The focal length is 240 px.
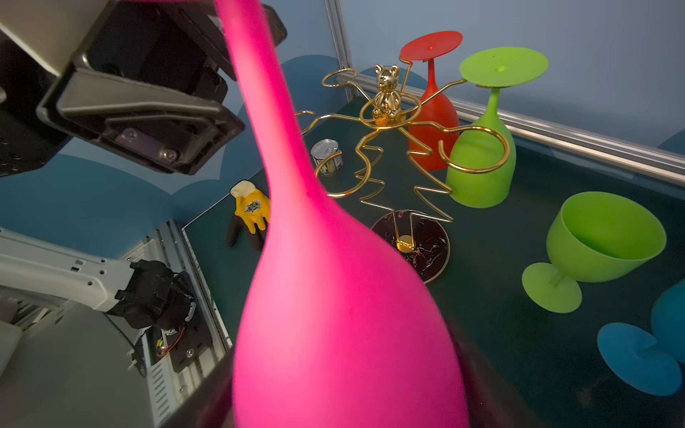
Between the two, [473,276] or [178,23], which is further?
[473,276]

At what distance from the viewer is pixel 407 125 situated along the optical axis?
9.91 inches

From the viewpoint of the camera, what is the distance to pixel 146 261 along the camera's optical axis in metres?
0.42

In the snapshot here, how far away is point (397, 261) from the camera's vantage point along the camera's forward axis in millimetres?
69

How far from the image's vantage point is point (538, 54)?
0.24m

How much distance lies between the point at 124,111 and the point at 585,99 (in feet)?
2.15

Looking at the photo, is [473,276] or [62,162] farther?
[62,162]

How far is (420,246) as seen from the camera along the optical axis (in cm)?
44.8

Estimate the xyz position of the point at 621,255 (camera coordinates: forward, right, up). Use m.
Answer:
(0.278, 0.321, -0.066)

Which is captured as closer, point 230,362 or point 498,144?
point 230,362

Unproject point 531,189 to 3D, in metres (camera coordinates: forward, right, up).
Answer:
(0.488, 0.380, 0.012)

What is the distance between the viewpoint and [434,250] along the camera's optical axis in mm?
438

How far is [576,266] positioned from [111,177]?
2.956 ft

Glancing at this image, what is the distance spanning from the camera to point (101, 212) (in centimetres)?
60.7

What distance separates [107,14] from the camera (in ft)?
0.36

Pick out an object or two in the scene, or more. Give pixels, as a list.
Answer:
- lime green plastic glass [481, 162]
- red plastic glass [438, 109]

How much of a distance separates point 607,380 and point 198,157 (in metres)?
0.51

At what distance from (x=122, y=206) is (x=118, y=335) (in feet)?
0.97
